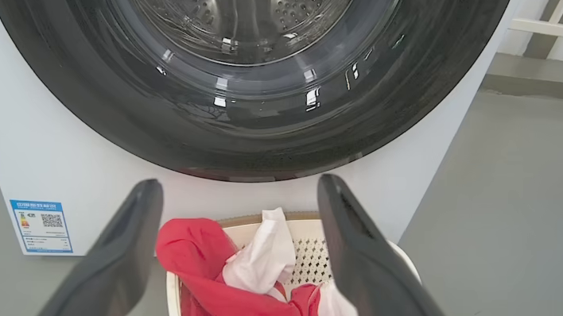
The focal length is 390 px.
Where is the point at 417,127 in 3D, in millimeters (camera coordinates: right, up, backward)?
(167, 38, -495)

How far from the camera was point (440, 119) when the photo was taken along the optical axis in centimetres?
49.3

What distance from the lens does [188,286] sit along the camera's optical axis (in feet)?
1.382

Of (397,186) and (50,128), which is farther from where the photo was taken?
(397,186)

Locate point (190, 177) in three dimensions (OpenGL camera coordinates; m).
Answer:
(-0.115, -0.025, -0.487)

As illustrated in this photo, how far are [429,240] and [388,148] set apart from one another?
30.7 centimetres

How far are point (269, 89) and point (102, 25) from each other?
0.190 m

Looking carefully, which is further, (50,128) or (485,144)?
(485,144)

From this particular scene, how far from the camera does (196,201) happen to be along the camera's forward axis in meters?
0.514

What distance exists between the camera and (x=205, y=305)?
42.1 cm

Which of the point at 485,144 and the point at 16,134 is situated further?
the point at 485,144

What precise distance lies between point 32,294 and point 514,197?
0.929 meters

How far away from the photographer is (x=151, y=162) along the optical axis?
42.8cm

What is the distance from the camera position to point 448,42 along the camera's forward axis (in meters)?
0.380

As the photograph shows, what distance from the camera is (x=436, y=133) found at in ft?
1.658

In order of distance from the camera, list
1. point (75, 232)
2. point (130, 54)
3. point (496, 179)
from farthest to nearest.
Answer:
point (496, 179) > point (75, 232) > point (130, 54)

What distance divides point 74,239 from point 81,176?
12.2cm

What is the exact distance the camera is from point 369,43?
0.407 m

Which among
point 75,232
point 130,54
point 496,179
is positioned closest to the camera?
point 130,54

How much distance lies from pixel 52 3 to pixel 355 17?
296 mm

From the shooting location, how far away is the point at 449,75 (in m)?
0.400

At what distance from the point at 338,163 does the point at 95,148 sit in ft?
0.923

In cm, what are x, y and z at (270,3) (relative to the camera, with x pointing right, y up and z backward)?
(-1.1, 16.1, -39.4)
